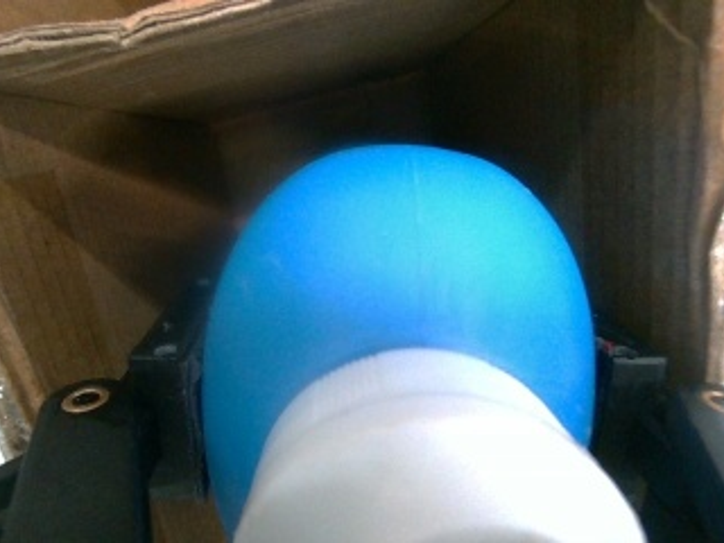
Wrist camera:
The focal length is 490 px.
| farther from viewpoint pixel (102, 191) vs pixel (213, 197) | Pixel (213, 197) |
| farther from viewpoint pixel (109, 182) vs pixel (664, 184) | Pixel (109, 182) |
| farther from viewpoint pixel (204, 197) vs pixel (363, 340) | Pixel (204, 197) |
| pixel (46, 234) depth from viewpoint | 3 inches |
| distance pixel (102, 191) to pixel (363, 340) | 3 inches |
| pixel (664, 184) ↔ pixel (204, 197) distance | 5 inches |
